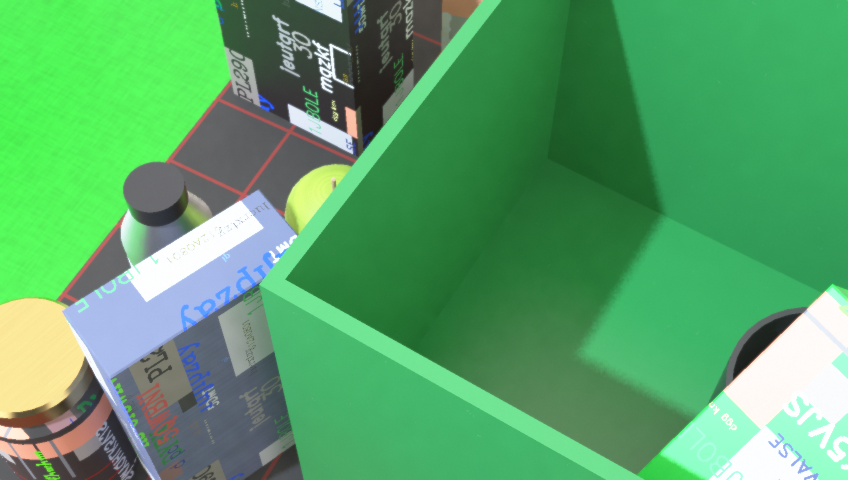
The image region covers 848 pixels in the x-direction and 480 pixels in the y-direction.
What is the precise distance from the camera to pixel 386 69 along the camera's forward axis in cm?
74.7

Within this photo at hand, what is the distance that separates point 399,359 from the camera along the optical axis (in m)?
0.458

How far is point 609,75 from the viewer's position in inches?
26.67

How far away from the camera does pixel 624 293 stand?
0.721 metres

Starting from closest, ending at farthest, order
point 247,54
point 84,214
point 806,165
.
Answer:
point 806,165 < point 247,54 < point 84,214

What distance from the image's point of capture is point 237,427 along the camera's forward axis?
2.010ft

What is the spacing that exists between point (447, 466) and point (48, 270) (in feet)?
3.919

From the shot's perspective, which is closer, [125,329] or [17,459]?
[125,329]

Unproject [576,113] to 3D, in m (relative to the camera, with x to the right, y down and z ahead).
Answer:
(0.088, -0.073, 0.719)

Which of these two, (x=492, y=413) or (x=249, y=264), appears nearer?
(x=492, y=413)

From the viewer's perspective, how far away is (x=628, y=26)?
64.0 cm

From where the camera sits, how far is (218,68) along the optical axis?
1.774 meters

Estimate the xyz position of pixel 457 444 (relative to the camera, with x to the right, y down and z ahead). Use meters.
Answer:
(0.013, 0.080, 0.488)

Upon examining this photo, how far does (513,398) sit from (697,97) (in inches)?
7.47

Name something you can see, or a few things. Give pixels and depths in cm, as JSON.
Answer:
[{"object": "box", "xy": [194, 348], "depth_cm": 52.9}]

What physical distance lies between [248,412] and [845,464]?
11.02 inches

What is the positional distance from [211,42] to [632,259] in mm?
1187

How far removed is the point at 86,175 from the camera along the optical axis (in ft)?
5.506
